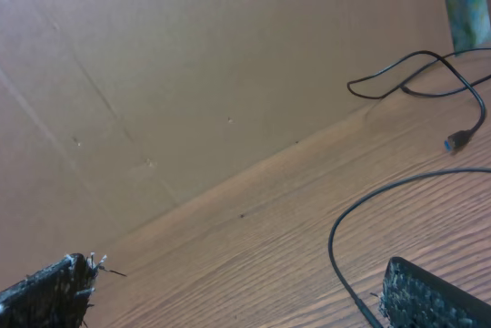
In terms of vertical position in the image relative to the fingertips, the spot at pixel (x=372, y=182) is further up.
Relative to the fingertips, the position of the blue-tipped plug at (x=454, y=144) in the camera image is higher.
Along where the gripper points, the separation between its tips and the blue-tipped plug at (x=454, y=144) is 0.278 metres.
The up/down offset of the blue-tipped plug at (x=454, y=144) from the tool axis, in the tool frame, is 0.062 metres down.
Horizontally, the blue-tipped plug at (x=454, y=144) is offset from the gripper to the right.
